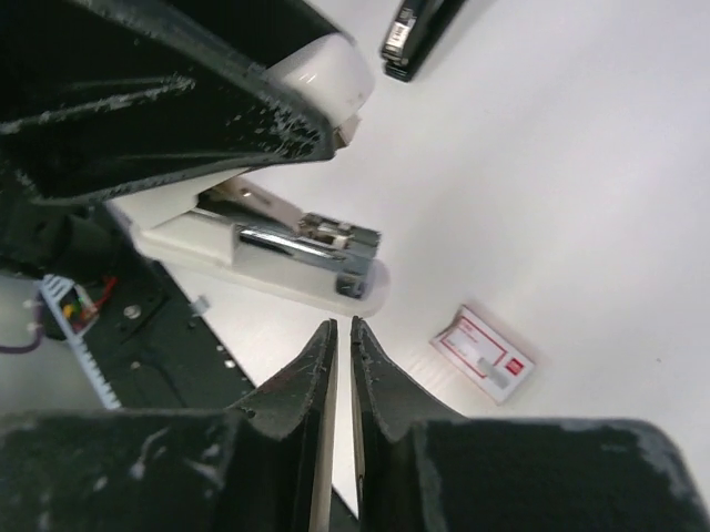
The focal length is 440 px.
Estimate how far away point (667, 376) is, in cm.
28.9
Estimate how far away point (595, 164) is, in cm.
33.7
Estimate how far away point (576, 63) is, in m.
0.361
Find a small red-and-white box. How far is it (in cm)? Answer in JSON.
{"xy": [477, 349], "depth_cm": 32.1}
